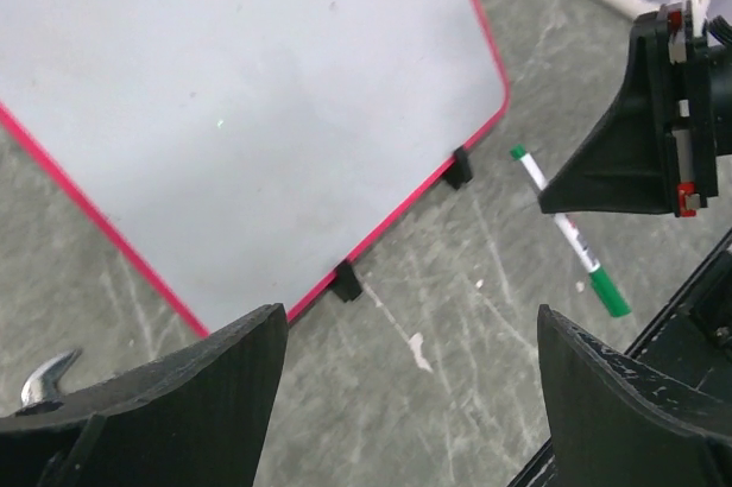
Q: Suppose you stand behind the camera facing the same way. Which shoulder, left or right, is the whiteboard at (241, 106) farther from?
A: Right
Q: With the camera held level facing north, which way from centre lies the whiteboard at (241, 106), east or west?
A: West
